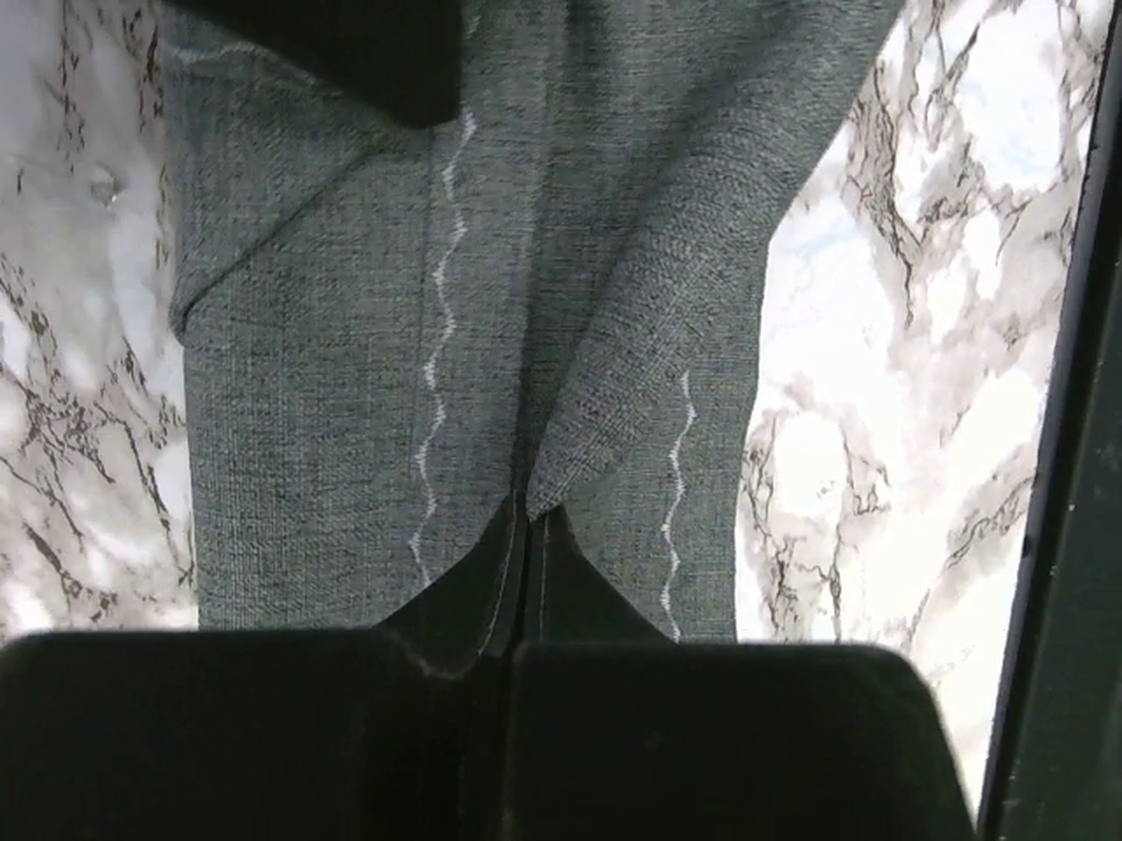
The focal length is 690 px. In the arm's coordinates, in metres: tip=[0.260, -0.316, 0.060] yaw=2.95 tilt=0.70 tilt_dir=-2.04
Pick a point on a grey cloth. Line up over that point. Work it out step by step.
Grey cloth: at (430, 323)
Spot straight below the gripper: (517, 483)
Gap right in the picture ~ -0.019 m
Gap up in the picture ~ 0.040 m
Picture right, in the arm's axes = (cos(yaw), sin(yaw)) = (cos(2.95), sin(2.95)) = (-0.982, 0.190)
Picture up, in the arm's axes = (-sin(yaw), cos(yaw)) = (-0.190, -0.982)
Move = gap right * picture right + gap up * picture up = -0.019 * (-0.982, 0.190) + 0.040 * (-0.190, -0.982) = (0.011, -0.043) m
New position = tip + move = (0.260, -0.316) + (0.011, -0.043) = (0.271, -0.359) m
Distance to move = sqrt(0.011**2 + (-0.043)**2) = 0.044 m
Already lined up (within 0.02 m)? 0.044 >= 0.02, so no
